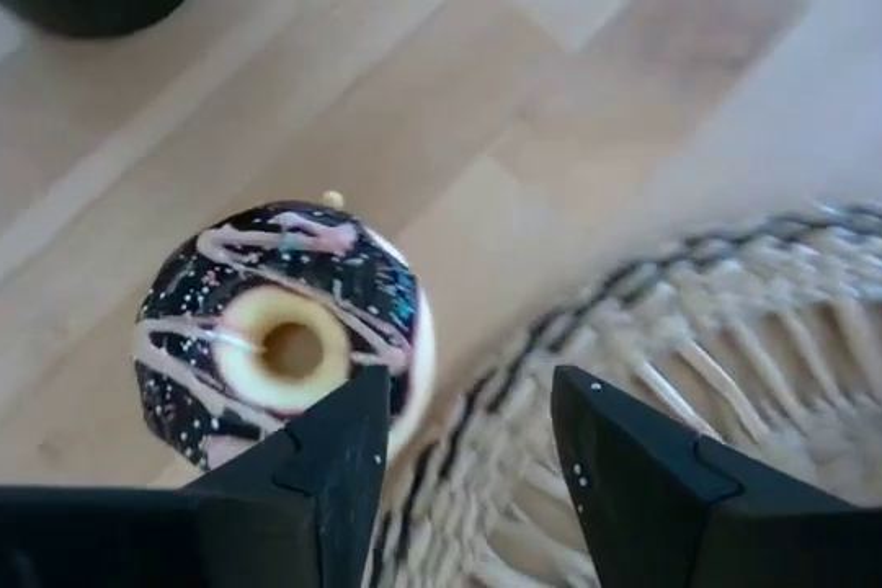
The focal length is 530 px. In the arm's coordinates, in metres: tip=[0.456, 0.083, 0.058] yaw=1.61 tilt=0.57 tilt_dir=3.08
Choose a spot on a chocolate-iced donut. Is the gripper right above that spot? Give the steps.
Chocolate-iced donut: pixel (278, 342)
Spot straight below the gripper: (436, 399)
Gap right in the image ≈ -0.044 m
Gap up in the image ≈ 0.015 m
Image right, in the arm's axes = (cos(yaw), sin(yaw)) = (cos(1.61), sin(1.61)) = (-0.039, 0.999)
Image up, in the arm's axes = (-sin(yaw), cos(yaw)) = (-0.999, -0.039)
Move = gap right * image right + gap up * image up = -0.044 * (-0.039, 0.999) + 0.015 * (-0.999, -0.039) = (-0.013, -0.045) m
New position = tip + move = (0.456, 0.083) + (-0.013, -0.045) = (0.443, 0.038) m
Length of the move = sqrt((-0.013)^2 + (-0.045)^2) = 0.047 m
Lined up (within 0.02 m)? 0.047 >= 0.02, so no
